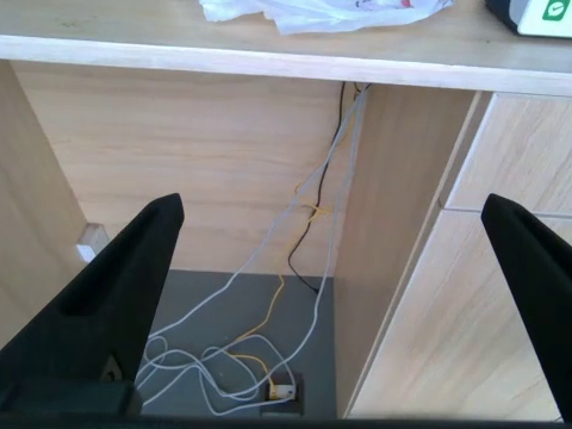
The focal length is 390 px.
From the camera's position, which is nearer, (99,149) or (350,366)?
(350,366)

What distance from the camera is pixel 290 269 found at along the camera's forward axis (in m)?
1.237

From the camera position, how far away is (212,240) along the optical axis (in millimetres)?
1172

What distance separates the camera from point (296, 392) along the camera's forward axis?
3.376 ft

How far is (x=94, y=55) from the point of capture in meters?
0.310

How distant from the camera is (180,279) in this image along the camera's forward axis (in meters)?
1.251

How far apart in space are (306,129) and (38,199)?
0.636 m

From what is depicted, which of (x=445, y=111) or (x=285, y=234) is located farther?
(x=285, y=234)

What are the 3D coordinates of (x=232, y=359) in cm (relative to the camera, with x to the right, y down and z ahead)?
(-14.1, 39.7, 108.8)

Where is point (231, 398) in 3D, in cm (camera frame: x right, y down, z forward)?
(-13.7, 47.7, 102.6)

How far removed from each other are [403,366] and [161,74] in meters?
0.724

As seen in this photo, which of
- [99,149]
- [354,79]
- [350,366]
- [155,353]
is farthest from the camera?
[155,353]

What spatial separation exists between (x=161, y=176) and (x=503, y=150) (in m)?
0.845

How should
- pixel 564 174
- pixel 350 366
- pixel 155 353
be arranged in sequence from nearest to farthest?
pixel 564 174, pixel 350 366, pixel 155 353

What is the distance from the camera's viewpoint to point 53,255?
101.2cm

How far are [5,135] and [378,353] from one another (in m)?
0.842

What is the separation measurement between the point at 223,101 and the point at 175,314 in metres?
0.647

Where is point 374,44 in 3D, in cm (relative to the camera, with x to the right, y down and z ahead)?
(7.1, -13.3, 31.3)

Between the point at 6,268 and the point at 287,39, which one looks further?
the point at 6,268

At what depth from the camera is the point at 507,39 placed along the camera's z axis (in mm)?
334

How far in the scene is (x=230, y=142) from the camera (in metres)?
0.930

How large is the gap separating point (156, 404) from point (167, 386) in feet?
0.155

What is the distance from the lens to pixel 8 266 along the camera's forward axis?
0.873m
